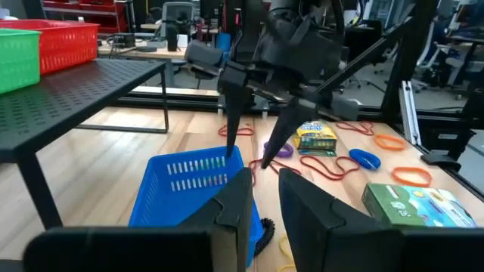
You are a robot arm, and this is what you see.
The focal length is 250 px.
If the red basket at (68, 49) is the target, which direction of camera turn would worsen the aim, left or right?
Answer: right
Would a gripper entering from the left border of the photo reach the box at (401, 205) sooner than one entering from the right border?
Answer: no
